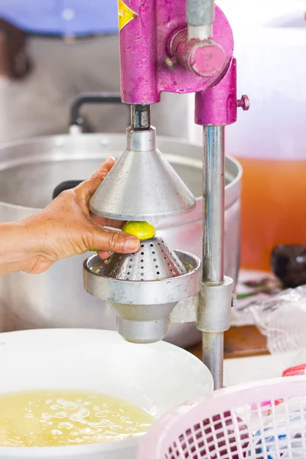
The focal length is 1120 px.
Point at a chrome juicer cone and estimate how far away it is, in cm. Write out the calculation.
Pixel: (141, 184)
Edge pixels: (90, 200), (177, 174)
Span in pixels = √((177 - 90)² + (200 - 174)²) = 91 px
Actual span ≈ 10.4 cm
Depth = focal length × actual span / span in pixels = 1120 × 10.4 / 91 = 128.0 cm
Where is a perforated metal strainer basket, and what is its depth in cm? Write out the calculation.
Pixel: (144, 263)
Edge pixels: (100, 269), (179, 259)
Span in pixels = √((179 - 100)² + (269 - 259)²) = 80 px
Actual span ≈ 9.4 cm
Depth = focal length × actual span / span in pixels = 1120 × 9.4 / 80 = 131.6 cm
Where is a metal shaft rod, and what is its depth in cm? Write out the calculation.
Pixel: (214, 236)
Edge pixels: (214, 126), (214, 385)
Span in pixels = 385 - 126 = 259 px
Actual span ≈ 32.1 cm
Depth = focal length × actual span / span in pixels = 1120 × 32.1 / 259 = 138.8 cm
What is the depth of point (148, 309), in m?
1.312
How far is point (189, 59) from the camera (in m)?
1.197
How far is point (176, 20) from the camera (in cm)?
127.6
